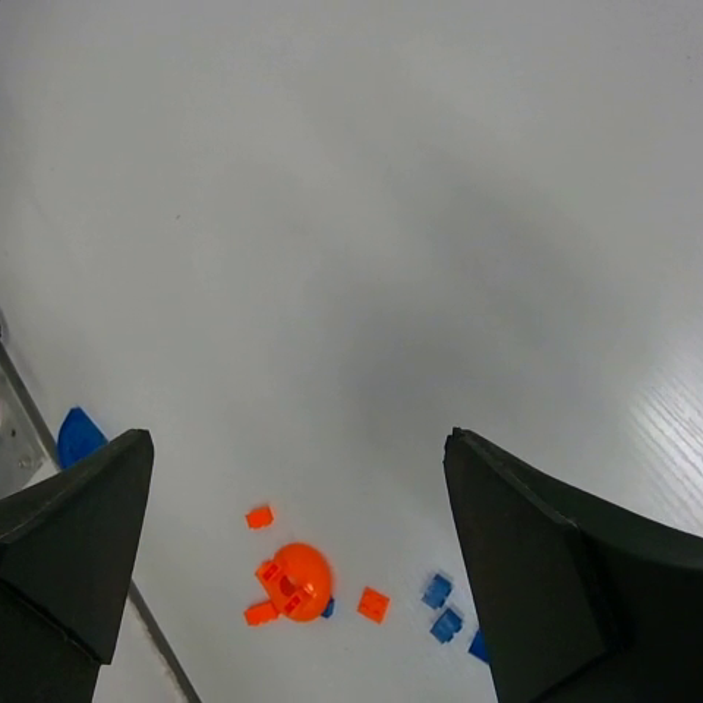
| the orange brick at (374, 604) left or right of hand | right |
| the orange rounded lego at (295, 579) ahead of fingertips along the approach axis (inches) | 1.9 |
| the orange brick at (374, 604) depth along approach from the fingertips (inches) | 1.3 |
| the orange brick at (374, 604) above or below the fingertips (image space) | below |
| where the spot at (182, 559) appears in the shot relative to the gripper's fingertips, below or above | below |
